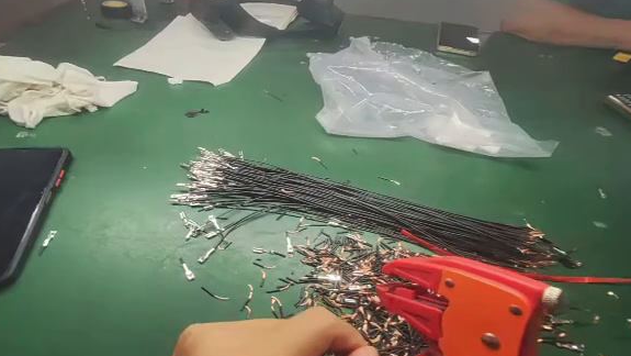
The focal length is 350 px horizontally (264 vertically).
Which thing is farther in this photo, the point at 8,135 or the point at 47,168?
the point at 8,135

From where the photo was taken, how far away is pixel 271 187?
32.1 cm

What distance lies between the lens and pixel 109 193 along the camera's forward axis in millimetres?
299

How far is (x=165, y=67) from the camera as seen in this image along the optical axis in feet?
1.533

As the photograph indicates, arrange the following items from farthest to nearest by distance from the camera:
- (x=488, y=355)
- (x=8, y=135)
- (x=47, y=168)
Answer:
(x=8, y=135), (x=47, y=168), (x=488, y=355)

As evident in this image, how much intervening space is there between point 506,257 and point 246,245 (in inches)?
8.47

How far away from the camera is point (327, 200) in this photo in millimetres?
323

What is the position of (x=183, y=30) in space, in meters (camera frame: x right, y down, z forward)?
(-0.229, -0.338, 0.562)

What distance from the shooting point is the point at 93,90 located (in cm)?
37.9

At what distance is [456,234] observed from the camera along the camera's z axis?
313 mm

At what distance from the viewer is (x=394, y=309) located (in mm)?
179

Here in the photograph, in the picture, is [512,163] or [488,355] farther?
[512,163]

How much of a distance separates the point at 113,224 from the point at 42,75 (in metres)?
0.254

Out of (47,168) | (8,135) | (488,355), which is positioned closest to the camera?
(488,355)

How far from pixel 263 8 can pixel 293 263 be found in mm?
655

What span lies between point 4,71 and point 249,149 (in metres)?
0.280

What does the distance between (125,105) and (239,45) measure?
0.251 metres

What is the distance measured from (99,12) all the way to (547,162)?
2.579ft

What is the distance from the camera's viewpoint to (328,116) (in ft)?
1.312

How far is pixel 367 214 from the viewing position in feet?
1.053

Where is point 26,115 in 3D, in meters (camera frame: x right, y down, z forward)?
(-0.312, -0.090, 0.340)

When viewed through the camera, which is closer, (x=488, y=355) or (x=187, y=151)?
(x=488, y=355)

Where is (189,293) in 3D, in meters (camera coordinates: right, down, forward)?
(-0.092, 0.110, 0.246)
